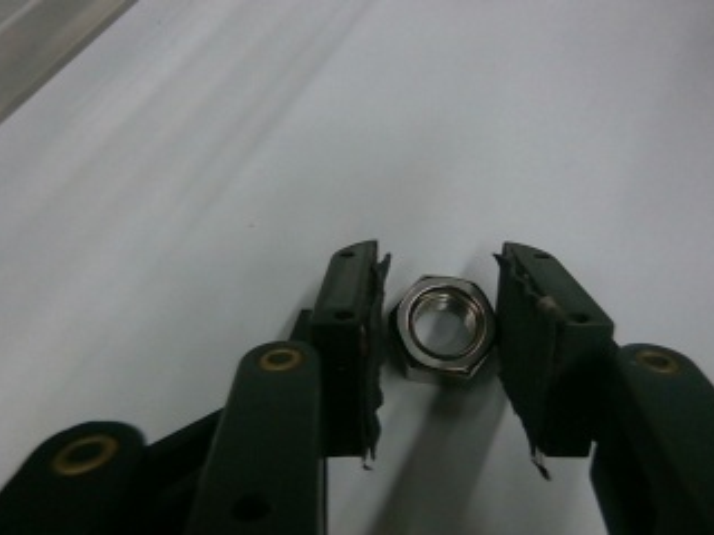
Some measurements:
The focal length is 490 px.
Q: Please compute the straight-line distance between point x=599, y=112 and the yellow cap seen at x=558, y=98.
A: I can't find the yellow cap in this picture.
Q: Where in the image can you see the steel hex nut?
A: x=442, y=326
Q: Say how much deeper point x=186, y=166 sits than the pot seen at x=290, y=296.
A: I can't answer that: there isn't a pot in the photo.
